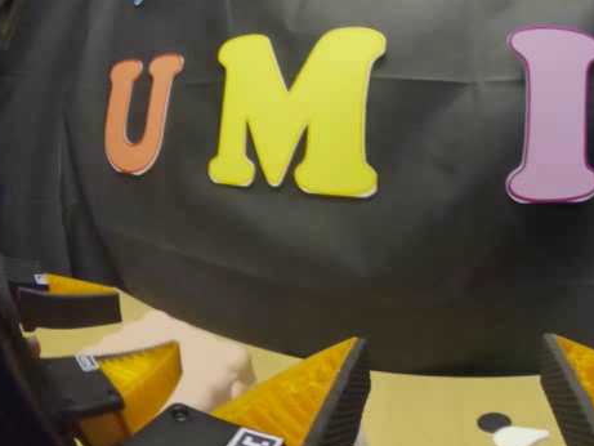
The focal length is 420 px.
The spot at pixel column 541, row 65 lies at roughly 0.547 m from the camera.
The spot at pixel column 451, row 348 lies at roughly 0.706 m from the camera.
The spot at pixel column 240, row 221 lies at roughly 0.809 m from the camera.
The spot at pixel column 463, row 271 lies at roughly 0.656 m from the camera.
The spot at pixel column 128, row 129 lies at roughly 0.960 m from the camera.
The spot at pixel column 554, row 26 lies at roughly 0.537 m from the camera.
